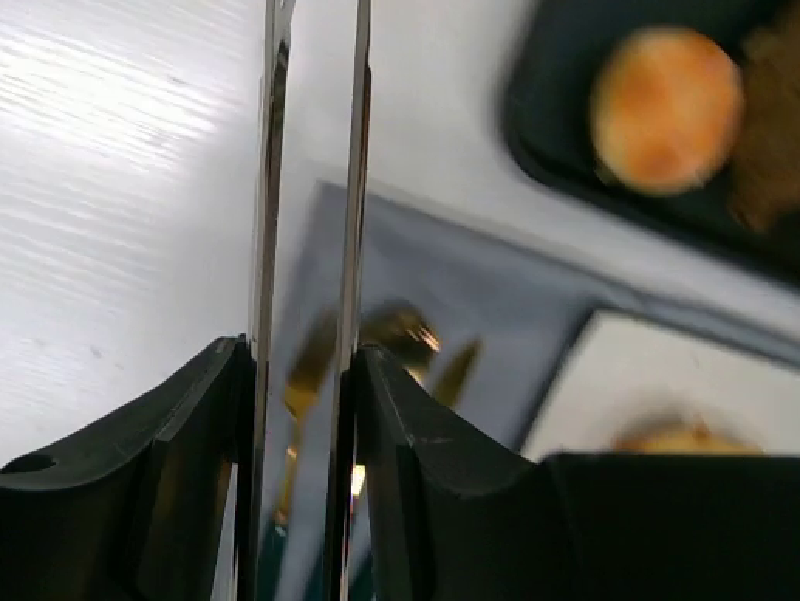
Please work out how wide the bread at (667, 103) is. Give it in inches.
2.4 inches
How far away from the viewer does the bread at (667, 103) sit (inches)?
9.9 inches
